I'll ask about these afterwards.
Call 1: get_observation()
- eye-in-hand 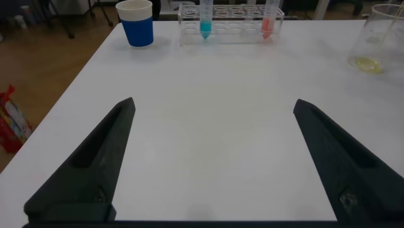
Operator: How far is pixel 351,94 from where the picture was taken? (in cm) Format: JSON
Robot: {"estimate_cm": 36.1}
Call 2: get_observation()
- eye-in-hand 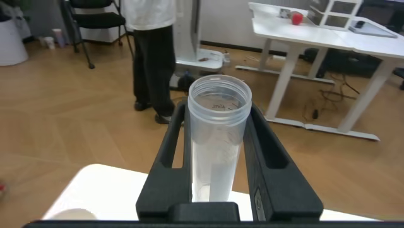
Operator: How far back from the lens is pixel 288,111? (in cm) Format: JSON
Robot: {"estimate_cm": 186.2}
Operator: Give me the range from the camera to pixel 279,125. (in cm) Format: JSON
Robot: {"estimate_cm": 170.0}
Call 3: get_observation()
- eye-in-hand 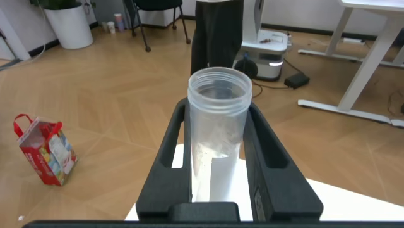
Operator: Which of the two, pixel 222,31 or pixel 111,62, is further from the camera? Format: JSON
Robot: {"estimate": "pixel 111,62"}
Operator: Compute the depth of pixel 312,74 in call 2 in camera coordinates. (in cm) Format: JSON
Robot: {"estimate_cm": 239.6}
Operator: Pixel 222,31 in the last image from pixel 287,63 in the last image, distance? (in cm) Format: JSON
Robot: {"estimate_cm": 121.8}
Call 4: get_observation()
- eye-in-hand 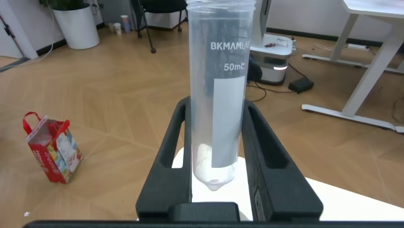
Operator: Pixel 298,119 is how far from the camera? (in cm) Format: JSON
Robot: {"estimate_cm": 144.5}
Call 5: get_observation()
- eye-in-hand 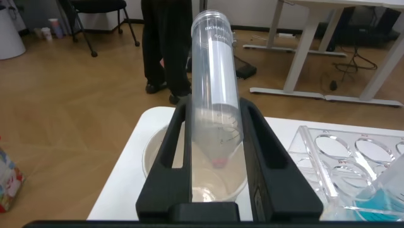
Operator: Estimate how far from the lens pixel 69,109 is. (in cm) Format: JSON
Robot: {"estimate_cm": 141.7}
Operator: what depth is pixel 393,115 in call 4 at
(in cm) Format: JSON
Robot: {"estimate_cm": 149.5}
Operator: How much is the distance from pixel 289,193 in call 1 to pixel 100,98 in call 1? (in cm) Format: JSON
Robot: {"estimate_cm": 32.1}
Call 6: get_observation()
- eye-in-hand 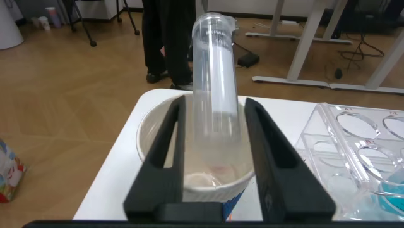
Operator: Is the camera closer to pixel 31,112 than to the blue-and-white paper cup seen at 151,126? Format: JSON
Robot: {"estimate": false}
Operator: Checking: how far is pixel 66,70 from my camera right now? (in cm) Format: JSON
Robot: {"estimate_cm": 167.4}
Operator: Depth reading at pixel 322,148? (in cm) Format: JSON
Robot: {"estimate_cm": 17.5}
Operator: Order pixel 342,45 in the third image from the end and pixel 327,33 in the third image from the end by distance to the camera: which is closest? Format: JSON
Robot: {"estimate": "pixel 342,45 in the third image from the end"}
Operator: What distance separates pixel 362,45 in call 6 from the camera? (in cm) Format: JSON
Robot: {"estimate_cm": 222.4}
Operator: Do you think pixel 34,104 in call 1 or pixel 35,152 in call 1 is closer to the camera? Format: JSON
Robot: {"estimate": "pixel 35,152 in call 1"}
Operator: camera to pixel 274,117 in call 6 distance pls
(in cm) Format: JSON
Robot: {"estimate_cm": 26.5}
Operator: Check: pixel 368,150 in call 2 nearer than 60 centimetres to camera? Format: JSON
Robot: {"estimate": false}
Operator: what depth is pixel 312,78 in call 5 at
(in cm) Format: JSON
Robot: {"estimate_cm": 190.0}
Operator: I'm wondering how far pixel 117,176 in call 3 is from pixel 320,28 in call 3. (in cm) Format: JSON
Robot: {"estimate_cm": 295.3}
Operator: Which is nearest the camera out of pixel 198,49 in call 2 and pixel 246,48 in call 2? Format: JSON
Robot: {"estimate": "pixel 198,49 in call 2"}
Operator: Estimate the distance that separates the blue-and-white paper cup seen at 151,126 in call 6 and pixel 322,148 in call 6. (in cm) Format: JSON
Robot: {"estimate_cm": 14.7}
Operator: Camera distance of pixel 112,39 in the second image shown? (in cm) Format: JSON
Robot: {"estimate_cm": 274.1}
